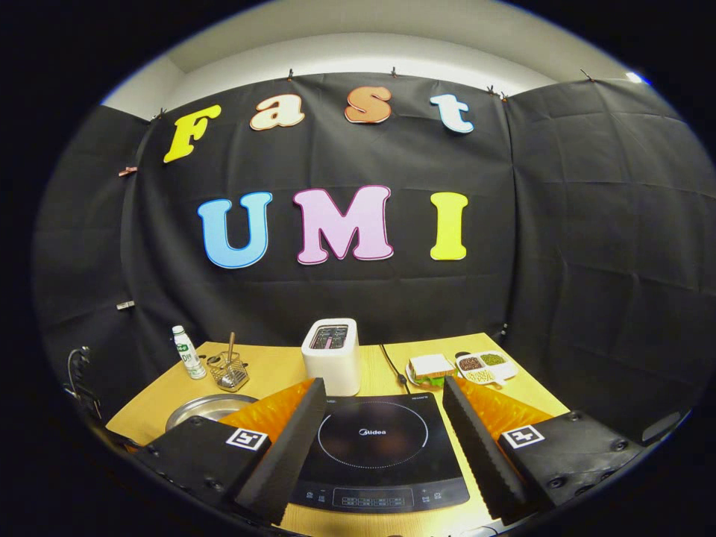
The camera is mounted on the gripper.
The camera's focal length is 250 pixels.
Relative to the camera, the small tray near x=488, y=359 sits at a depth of 59 cm.
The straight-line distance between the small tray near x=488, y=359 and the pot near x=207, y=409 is 79 cm.
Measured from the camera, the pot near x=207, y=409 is 39 cm away.
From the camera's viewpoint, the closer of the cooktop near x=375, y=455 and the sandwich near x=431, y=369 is the cooktop.
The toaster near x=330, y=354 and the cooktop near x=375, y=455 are 28 cm apart.
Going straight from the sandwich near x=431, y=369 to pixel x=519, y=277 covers 74 cm.
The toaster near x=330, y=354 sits 51 cm from the camera.
